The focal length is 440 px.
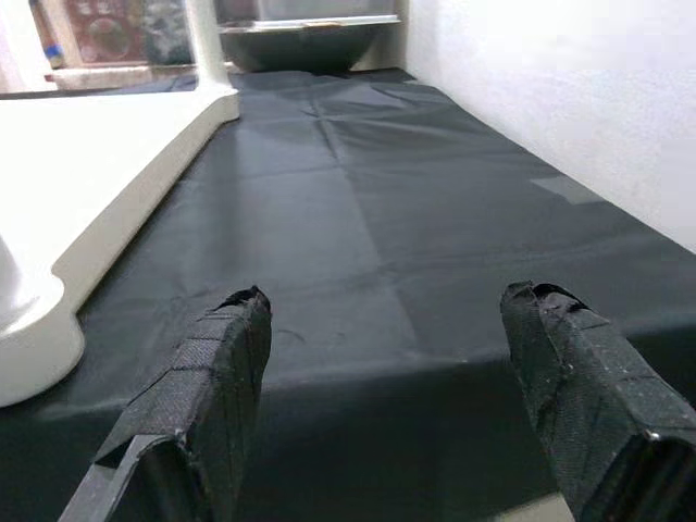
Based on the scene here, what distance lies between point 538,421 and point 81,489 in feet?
0.25

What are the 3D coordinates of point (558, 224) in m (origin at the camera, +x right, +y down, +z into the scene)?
(0.177, -0.025, 0.370)

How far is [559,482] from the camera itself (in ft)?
0.26

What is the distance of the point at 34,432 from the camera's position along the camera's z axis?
196mm

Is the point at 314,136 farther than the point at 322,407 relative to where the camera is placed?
Yes

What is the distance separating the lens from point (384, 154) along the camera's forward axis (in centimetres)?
52.5

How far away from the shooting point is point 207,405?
2.61 inches

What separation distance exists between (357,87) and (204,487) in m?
0.84

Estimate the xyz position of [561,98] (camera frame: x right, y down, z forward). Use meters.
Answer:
(0.242, -0.177, 0.499)

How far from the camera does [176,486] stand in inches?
2.42

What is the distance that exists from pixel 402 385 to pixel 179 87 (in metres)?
0.94

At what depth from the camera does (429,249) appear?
0.33 m

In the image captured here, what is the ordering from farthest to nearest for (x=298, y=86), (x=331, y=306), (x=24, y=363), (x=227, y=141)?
(x=298, y=86) > (x=227, y=141) > (x=331, y=306) > (x=24, y=363)

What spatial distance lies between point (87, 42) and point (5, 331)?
3.910 feet

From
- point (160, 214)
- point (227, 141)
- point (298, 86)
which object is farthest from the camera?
point (298, 86)

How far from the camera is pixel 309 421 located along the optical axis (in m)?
0.21

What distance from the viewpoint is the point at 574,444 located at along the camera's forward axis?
0.239 ft

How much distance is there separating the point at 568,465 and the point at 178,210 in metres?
0.37

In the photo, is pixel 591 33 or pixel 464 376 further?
pixel 591 33

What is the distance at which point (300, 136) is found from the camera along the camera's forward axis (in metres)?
0.59

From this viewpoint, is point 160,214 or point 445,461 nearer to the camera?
point 445,461

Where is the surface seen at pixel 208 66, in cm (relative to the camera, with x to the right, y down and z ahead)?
(-21.0, -28.1, 65.8)

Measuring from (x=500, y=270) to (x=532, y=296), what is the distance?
0.23 meters
